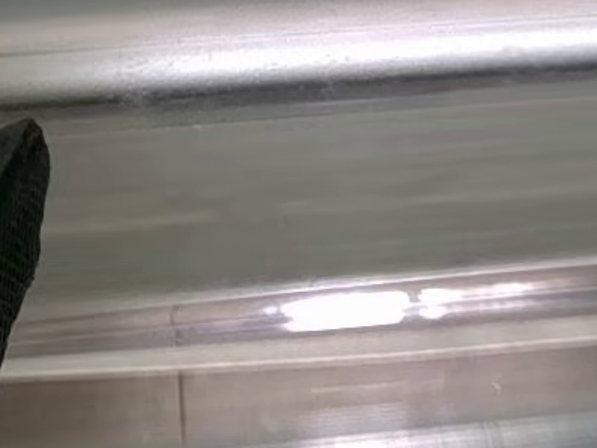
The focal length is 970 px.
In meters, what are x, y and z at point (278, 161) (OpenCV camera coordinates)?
(-0.006, -0.019, 0.298)

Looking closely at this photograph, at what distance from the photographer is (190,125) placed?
298 mm

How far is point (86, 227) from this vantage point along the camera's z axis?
0.963ft

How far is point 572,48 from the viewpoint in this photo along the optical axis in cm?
29.8

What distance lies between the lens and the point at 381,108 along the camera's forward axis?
0.300 m

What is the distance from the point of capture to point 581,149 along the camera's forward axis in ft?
0.986

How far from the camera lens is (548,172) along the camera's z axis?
300 millimetres

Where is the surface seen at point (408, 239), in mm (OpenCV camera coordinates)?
(34, 5, 297)

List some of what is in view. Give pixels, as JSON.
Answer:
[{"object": "clear drawer", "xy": [424, 311]}]

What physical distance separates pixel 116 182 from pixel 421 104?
0.097 meters

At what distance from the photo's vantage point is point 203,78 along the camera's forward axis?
298 mm

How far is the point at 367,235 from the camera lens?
11.70 inches

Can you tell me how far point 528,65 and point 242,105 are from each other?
0.091 m
